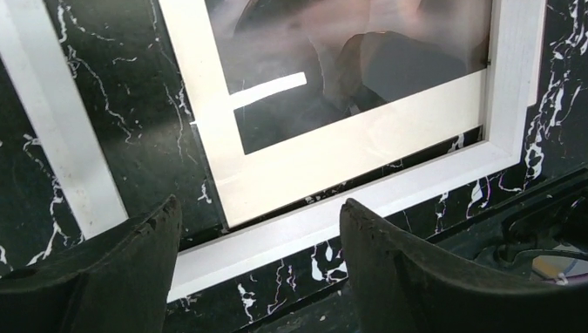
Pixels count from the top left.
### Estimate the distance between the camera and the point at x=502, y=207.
40.8 cm

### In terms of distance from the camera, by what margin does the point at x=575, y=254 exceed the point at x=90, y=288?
33.5 cm

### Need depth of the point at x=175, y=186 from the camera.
24.8 cm

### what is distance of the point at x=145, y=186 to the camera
23.8 cm

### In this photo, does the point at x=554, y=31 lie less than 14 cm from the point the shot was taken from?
no

